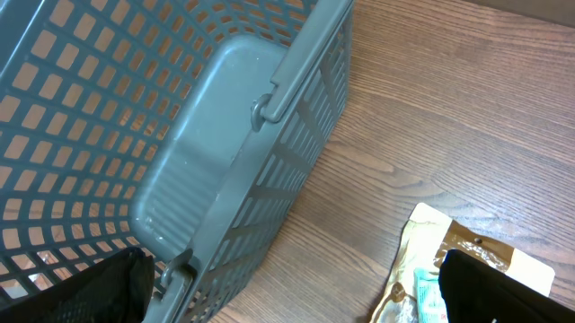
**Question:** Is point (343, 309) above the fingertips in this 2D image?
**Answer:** no

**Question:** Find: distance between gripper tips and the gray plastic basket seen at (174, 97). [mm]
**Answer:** 404

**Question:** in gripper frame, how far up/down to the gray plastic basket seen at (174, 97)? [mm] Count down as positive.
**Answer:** 32

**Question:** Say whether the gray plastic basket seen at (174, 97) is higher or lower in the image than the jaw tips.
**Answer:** higher

